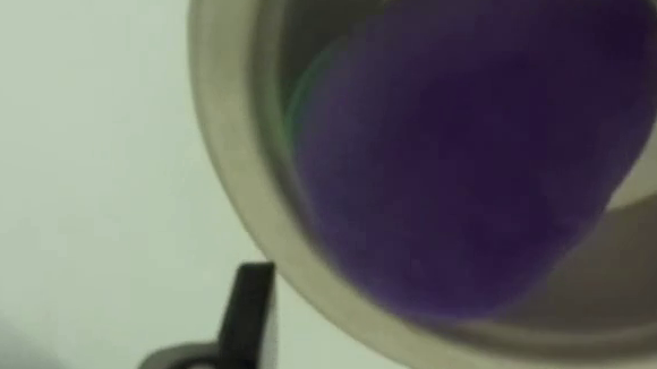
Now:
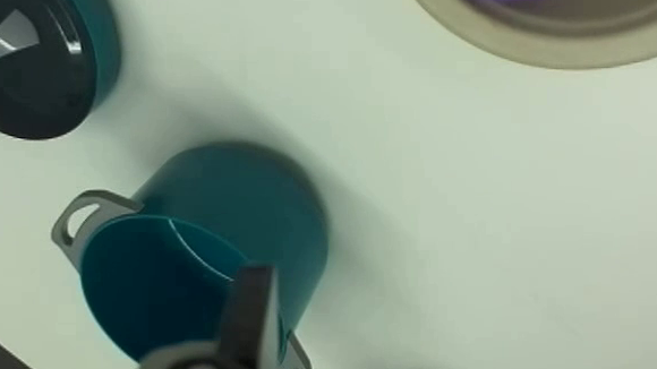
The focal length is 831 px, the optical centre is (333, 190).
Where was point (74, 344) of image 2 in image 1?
out of view
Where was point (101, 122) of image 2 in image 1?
out of view
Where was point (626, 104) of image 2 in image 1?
out of view
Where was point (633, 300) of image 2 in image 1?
out of view
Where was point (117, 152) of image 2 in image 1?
out of view
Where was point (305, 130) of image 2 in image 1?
out of view
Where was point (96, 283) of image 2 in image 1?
out of view
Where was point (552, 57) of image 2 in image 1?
out of view
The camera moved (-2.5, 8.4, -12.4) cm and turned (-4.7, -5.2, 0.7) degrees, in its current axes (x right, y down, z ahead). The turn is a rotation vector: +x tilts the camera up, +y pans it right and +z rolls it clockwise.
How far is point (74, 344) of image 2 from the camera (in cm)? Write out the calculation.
In image 1: out of view, so can't triangulate
Depth ≈ 59.5 cm
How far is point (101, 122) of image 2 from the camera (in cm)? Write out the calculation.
In image 1: out of view, so can't triangulate
Depth ≈ 47.2 cm
